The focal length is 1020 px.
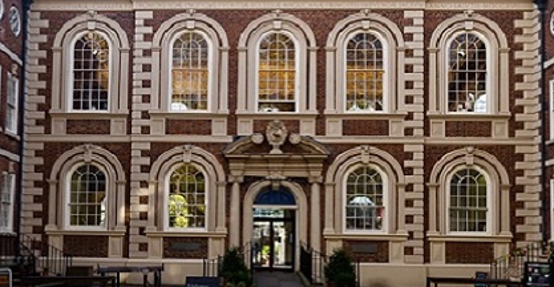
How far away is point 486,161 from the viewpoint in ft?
89.0

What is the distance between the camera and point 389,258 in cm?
2675

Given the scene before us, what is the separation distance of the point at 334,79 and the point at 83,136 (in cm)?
690

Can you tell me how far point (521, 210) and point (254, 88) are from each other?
7746 mm

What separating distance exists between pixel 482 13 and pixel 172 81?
8.56 metres

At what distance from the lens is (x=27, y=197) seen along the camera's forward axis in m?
27.5

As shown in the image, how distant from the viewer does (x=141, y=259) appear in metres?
27.0

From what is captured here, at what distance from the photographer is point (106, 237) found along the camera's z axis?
2720 cm

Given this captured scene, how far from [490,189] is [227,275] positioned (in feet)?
35.8

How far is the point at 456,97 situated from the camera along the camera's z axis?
27485mm

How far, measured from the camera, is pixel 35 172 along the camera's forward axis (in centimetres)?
2754

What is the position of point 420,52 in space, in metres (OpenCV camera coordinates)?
(3.81, -2.42, 27.16)

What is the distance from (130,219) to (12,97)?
445 centimetres

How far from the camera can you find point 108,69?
91.1 feet

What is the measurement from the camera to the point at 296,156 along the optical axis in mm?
26711

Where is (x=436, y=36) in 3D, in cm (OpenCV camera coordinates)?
(427, -287, 2738)

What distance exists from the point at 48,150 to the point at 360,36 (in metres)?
8.93

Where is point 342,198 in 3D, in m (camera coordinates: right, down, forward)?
(1.71, 1.45, 26.98)
